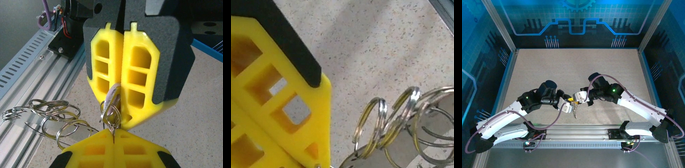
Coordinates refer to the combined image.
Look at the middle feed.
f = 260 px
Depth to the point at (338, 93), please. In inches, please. Approx. 15.2 in.
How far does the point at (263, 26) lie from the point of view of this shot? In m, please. Approx. 0.071 m.
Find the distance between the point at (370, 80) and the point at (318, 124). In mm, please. Approx. 285 mm.
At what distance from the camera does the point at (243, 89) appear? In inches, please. Approx. 2.9 in.
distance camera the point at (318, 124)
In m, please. Approx. 0.081 m.
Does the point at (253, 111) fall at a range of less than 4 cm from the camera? No.
